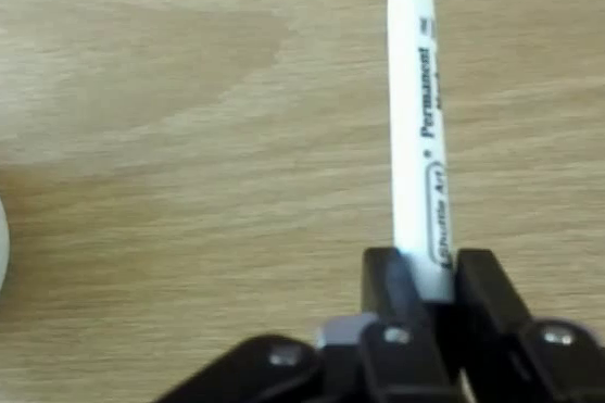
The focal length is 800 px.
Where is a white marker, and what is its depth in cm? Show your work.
Pixel: (418, 104)
Endpoints: (390, 130), (443, 126)
Size in the image = √((443 - 390)² + (130 - 126)²) = 53 px
Real size ≈ 1.2 cm
Distance = focal length · real size / size in the image = 800 · 1.2 / 53 = 18.1 cm
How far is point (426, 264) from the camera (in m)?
0.162
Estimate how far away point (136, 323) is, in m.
0.250
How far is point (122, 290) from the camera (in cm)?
25.1
